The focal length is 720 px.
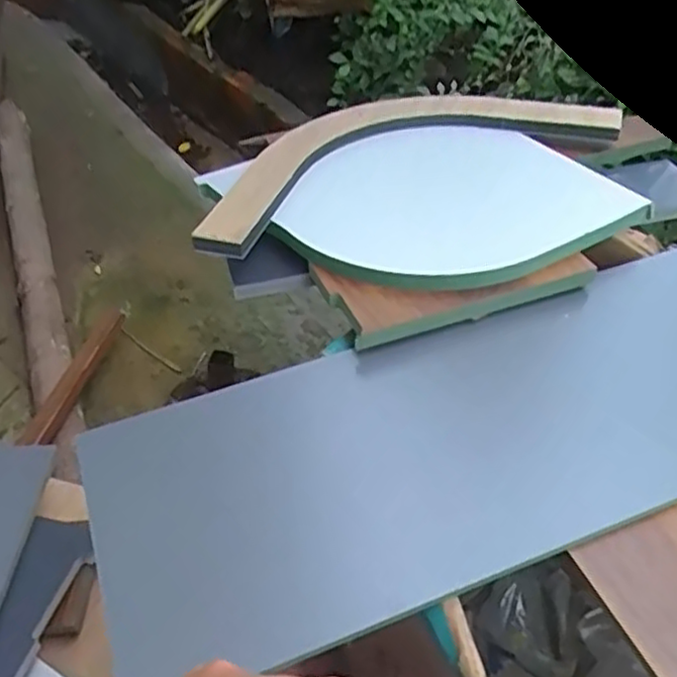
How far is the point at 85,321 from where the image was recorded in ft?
4.69

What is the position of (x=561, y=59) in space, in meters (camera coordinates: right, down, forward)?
(0.476, -0.597, 1.529)

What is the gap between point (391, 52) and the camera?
173.7cm

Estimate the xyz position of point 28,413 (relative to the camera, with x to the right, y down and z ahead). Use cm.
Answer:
(-54.2, 13.2, 125.2)

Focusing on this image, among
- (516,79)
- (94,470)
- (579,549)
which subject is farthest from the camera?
(516,79)

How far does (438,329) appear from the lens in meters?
0.64

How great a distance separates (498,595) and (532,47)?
1142 mm

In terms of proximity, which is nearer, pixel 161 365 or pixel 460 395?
pixel 460 395

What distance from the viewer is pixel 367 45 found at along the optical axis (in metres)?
2.02

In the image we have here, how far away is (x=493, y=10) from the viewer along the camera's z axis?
5.212 feet

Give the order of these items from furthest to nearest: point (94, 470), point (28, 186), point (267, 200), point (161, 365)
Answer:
point (28, 186), point (161, 365), point (267, 200), point (94, 470)

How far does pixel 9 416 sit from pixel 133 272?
52.3 centimetres

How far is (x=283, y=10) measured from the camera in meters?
2.34

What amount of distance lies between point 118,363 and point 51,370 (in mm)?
141

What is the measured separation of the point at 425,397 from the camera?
25.69 inches

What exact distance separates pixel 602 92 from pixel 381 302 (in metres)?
1.10

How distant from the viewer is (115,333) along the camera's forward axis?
1.36 m

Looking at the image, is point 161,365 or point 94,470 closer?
point 94,470

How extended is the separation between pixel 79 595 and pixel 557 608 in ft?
2.14

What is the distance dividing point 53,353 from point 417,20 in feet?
3.42

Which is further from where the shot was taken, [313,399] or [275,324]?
[275,324]

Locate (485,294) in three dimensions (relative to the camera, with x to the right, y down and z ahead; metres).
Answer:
(0.134, -0.040, 0.650)

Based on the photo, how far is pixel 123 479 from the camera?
0.60 meters
